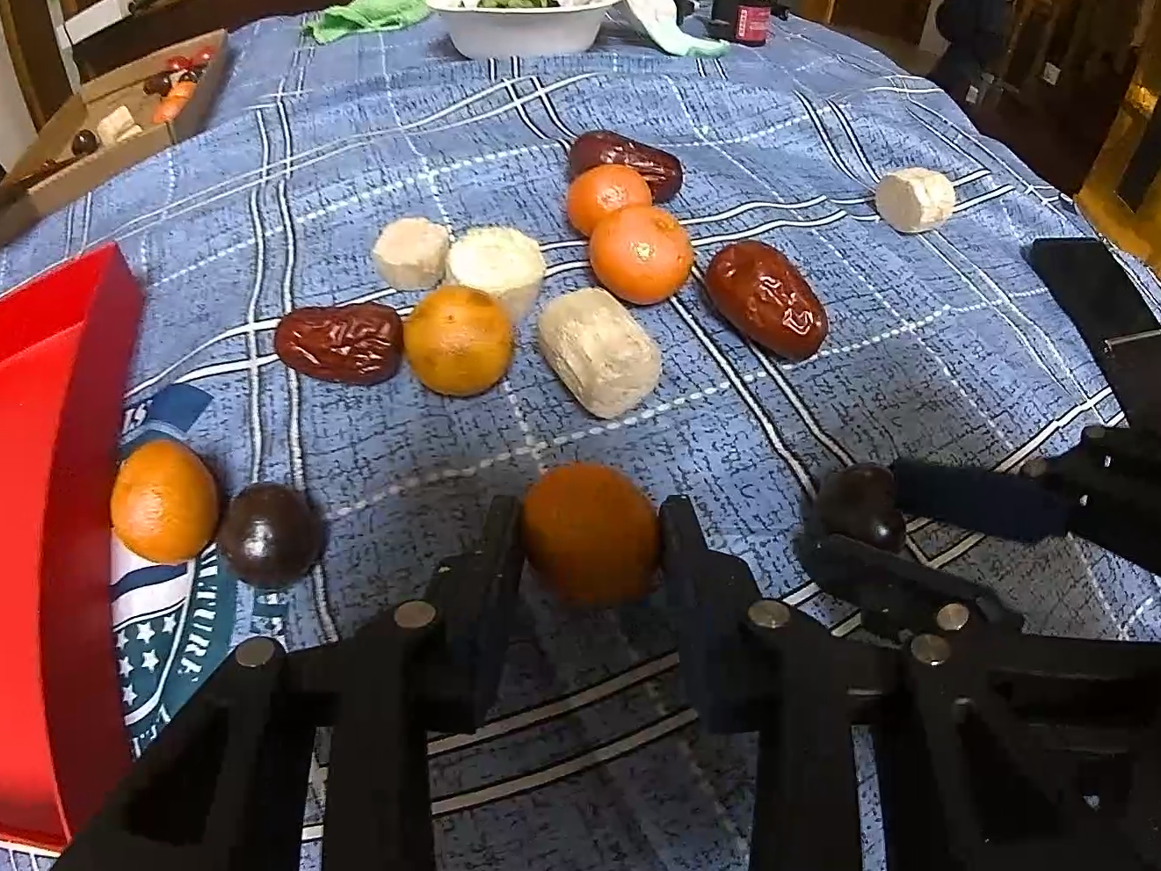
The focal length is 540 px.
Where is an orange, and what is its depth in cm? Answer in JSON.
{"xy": [591, 532], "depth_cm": 10.5}
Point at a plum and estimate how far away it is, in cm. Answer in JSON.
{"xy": [858, 505], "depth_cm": 12.4}
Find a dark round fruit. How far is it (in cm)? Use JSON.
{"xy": [271, 534], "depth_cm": 11.4}
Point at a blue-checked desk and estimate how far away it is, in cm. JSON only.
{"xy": [858, 148], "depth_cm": 27.4}
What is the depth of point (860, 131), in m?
0.269
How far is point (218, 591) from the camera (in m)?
0.114
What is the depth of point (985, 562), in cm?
12.8
